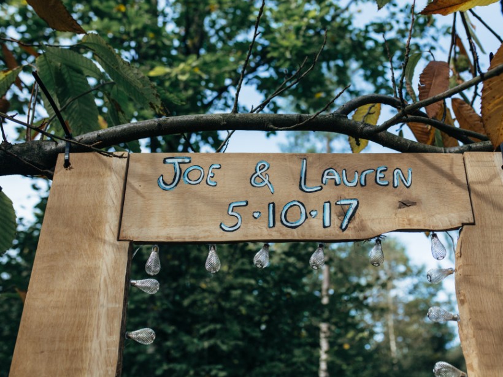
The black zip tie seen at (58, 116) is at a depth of 1059 millimetres.
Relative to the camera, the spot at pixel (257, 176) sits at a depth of 1078 millimetres.
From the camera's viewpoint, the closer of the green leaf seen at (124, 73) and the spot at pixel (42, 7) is the spot at pixel (42, 7).
